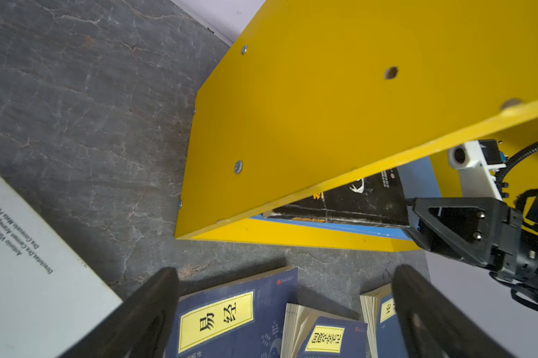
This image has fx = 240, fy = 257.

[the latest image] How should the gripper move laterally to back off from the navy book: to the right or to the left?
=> left
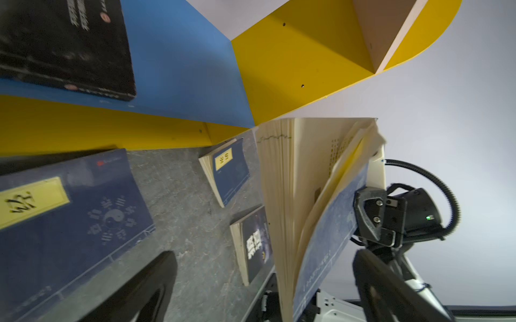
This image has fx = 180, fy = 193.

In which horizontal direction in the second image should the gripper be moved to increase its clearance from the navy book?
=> right
